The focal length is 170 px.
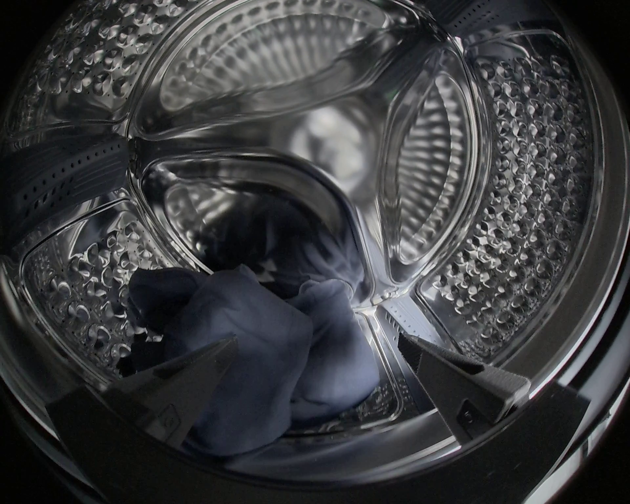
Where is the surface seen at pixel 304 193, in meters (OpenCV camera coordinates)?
(-0.012, -0.063, 0.179)

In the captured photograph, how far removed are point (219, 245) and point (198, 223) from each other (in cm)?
4.3

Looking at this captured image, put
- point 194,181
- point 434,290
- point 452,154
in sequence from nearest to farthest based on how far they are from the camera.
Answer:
point 194,181, point 452,154, point 434,290

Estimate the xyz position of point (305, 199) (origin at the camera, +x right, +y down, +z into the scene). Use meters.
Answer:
(-0.010, -0.057, 0.183)

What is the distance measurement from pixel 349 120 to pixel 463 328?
282 mm

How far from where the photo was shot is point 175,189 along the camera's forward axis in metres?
0.16

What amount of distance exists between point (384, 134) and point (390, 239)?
0.433 ft

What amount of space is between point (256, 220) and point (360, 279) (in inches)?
6.60

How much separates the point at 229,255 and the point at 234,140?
157 mm

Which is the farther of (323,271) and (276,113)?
(323,271)

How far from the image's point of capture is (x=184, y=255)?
0.696 ft

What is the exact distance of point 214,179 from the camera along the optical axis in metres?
0.16

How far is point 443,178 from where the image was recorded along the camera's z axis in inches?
8.17

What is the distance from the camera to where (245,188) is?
0.17 meters

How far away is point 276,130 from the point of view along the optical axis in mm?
139

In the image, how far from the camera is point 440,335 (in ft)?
0.60

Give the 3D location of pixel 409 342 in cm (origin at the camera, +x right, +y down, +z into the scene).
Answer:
(5.3, 5.2, 8.2)

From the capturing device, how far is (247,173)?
16.5 centimetres

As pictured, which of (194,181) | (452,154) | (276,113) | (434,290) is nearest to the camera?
(276,113)

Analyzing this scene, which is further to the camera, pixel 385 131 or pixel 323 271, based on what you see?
pixel 323 271

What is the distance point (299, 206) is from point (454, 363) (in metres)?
0.18

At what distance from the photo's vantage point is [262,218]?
0.20 meters

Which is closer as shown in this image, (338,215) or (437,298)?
(338,215)
